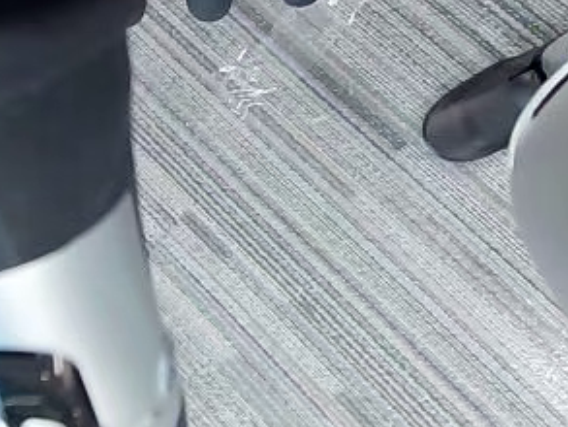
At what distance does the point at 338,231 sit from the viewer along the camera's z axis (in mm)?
627

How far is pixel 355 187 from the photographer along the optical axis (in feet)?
2.017

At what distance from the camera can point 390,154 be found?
603 millimetres

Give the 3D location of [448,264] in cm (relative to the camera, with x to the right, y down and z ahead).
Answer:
(14.8, 4.5, 61.9)

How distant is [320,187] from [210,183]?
115mm

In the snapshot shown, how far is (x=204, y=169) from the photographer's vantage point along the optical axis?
63.4 centimetres

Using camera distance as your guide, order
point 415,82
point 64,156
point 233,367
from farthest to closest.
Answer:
point 233,367 > point 415,82 > point 64,156

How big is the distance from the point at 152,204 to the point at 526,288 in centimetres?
36.6

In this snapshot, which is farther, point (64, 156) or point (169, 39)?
point (169, 39)

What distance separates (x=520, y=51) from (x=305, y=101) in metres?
0.187

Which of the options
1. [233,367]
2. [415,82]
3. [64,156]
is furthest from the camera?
[233,367]

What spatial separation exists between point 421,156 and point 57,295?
0.565m

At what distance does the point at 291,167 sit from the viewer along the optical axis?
619 millimetres

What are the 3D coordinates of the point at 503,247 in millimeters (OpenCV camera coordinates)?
(192, 27, 607)

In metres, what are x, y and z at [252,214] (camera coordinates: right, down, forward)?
(-0.034, 0.001, 0.636)

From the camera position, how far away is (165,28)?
0.603 meters

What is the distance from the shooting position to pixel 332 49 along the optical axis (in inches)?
23.10

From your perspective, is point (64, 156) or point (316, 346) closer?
point (64, 156)

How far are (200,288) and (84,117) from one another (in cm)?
62.1

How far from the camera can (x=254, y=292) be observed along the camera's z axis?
65.5 cm

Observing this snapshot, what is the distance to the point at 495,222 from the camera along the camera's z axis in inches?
23.77

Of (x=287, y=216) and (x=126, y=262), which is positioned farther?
(x=287, y=216)

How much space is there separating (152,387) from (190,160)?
0.572m
